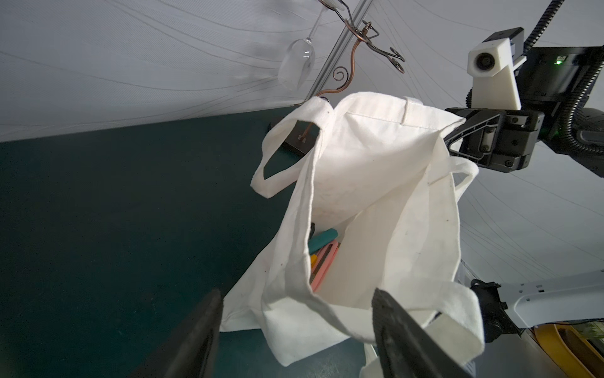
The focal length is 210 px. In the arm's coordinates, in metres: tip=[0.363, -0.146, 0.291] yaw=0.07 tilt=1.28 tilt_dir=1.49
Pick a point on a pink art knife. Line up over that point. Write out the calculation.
Pink art knife: at (328, 258)
Going straight down, the gripper lands at: (203, 368)
Error right in the picture ≈ 0.149 m
Error up in the picture ≈ 0.135 m
Picture right, in the arm's axes = (cos(yaw), sin(yaw)) = (cos(0.07), sin(0.07)) = (0.998, 0.070)
Picture up, in the arm's axes = (-sin(yaw), cos(yaw)) = (-0.070, 0.998)
Move = error right * picture right + error up * picture up = 0.149 * (0.998, 0.070) + 0.135 * (-0.070, 0.998) = (0.139, 0.145) m
New position = tip + move = (0.363, -0.146) + (0.139, 0.145) = (0.502, -0.001) m
Distance to move = sqrt(0.139^2 + 0.145^2) = 0.201 m
Already lined up (within 0.02 m)? 0.201 >= 0.02, so no
